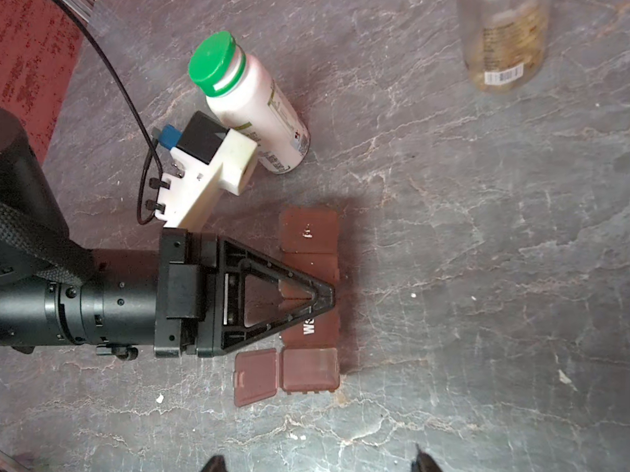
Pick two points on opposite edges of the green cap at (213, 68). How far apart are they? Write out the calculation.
Actual size ≈ 3.7 cm
Edges: (197, 85), (236, 45)
Apparent size = √((236 − 197)² + (85 − 45)²) = 56 px
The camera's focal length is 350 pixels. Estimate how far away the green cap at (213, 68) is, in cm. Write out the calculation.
Distance = focal length × actual size / apparent size = 350 × 3.7 / 56 = 23.1 cm
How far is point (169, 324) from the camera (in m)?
0.180
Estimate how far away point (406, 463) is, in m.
0.224
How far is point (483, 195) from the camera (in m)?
0.240
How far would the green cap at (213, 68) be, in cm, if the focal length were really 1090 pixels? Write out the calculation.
Distance = focal length × actual size / apparent size = 1090 × 3.7 / 56 = 72.0 cm
